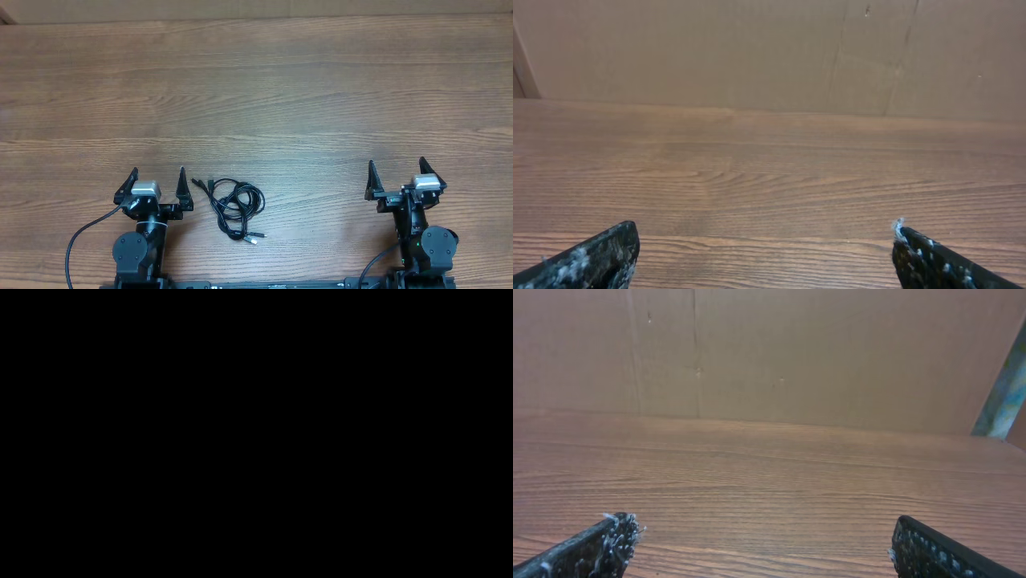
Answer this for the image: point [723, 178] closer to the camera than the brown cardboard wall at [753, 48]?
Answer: yes
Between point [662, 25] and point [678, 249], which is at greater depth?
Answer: point [662, 25]
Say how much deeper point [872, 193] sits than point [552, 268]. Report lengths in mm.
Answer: 318 mm
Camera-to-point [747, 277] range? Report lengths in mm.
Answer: 258 mm
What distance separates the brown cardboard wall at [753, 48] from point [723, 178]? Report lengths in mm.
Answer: 307 mm
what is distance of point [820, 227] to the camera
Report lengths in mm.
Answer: 318 mm
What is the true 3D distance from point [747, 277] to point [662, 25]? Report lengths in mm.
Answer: 504 mm
